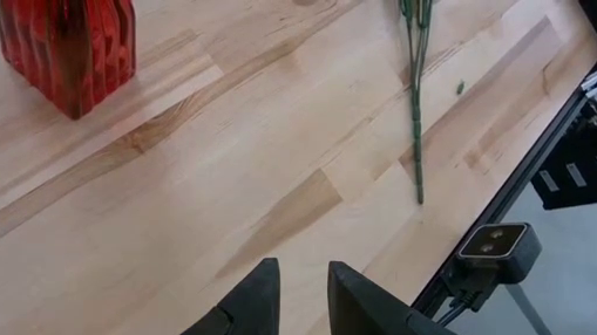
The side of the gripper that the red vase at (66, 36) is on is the left.
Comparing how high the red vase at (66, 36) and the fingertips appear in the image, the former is higher.
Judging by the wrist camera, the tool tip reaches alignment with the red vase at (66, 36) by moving up.
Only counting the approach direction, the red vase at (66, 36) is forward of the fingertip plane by 9.6 cm.
